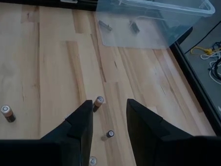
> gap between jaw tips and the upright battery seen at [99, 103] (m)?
About 0.18 m
